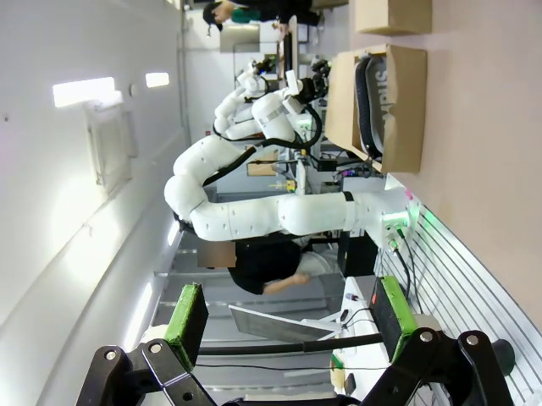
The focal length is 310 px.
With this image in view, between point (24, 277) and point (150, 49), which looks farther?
point (150, 49)

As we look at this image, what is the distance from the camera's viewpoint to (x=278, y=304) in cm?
371.4

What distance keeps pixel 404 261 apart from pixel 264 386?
2.251 meters

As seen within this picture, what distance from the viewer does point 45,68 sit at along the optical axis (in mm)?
1641

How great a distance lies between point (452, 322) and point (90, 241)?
8.488 feet

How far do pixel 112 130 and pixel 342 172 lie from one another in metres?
2.256

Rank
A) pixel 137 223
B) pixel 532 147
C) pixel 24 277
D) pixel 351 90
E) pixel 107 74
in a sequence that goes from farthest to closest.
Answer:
1. pixel 137 223
2. pixel 107 74
3. pixel 24 277
4. pixel 351 90
5. pixel 532 147

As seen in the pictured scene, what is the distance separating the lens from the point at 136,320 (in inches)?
115.22

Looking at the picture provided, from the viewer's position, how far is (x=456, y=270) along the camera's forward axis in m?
0.629

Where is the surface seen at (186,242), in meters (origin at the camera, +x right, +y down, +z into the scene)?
(-1.321, 0.512, 4.687)

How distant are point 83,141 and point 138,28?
1964 mm

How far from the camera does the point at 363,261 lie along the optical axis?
7.658ft

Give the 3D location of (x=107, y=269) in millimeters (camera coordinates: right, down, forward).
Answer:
(-1517, 556, 2556)

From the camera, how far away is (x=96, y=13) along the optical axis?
7.246ft

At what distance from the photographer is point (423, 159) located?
53.5 centimetres

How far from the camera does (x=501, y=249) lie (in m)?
0.331

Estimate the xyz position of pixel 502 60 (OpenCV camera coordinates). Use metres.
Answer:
(0.303, -0.195, 0.286)

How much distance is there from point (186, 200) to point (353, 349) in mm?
802

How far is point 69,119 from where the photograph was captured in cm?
201.7

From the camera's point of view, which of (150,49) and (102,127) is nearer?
(102,127)

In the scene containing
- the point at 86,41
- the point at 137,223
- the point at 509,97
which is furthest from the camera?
the point at 137,223

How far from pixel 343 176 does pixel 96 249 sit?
2234mm
